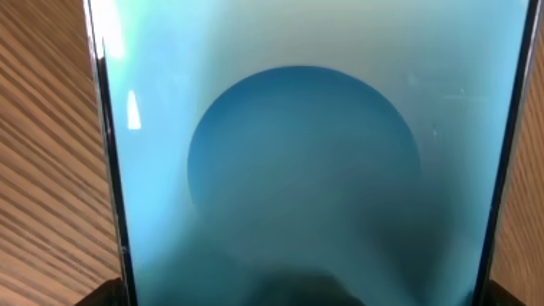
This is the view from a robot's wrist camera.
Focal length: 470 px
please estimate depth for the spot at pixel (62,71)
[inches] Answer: Around 7.2 in
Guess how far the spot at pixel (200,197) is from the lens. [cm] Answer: Around 7.9 cm
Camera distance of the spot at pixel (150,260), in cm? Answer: Around 8.5 cm
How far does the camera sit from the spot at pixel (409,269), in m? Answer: Around 0.082 m
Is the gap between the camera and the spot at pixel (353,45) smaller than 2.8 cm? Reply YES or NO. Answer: NO
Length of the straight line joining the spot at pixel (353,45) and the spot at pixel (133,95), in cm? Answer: Around 3.4 cm
